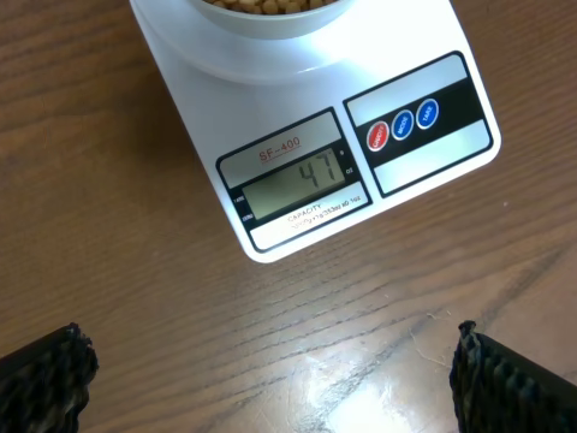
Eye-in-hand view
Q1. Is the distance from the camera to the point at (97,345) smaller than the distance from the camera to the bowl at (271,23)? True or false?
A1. false

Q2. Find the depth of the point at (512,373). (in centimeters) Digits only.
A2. 7.8

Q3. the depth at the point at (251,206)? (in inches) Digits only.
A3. 8.0

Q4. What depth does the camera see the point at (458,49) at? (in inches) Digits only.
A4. 8.1

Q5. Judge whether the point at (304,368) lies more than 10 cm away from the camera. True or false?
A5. true

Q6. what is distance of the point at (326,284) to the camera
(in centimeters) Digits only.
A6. 22.4

